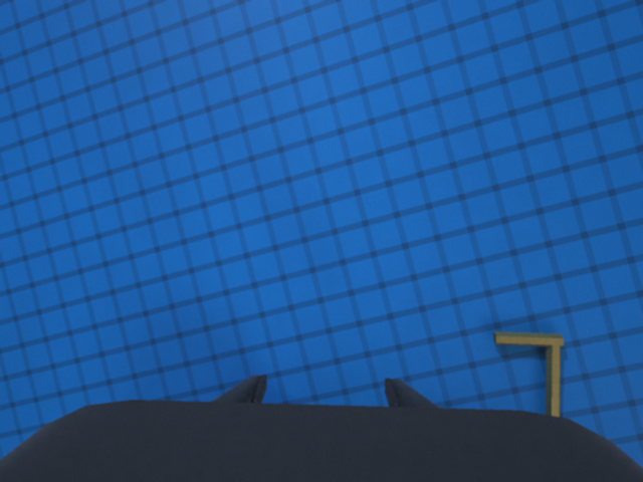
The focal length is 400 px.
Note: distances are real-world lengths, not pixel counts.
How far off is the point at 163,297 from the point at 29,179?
79 mm

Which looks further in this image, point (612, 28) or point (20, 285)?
point (20, 285)

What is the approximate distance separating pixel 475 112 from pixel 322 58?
0.198ft

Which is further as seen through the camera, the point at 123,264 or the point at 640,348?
the point at 123,264

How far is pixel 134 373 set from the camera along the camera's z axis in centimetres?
16.5

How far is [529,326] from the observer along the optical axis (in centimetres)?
14.2

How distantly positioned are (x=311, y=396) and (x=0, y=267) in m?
0.146

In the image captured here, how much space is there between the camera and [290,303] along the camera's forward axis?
15.4 cm

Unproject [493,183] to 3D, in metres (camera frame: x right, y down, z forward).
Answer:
(0.062, -0.021, 0.142)

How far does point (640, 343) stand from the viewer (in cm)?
13.7

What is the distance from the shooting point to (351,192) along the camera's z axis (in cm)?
15.0

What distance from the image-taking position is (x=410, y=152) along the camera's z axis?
0.147m

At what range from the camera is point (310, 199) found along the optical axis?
0.152 metres

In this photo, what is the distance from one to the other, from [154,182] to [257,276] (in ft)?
0.189

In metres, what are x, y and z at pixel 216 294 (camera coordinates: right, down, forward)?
(-0.042, 0.022, 0.159)

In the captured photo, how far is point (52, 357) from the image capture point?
0.170 metres
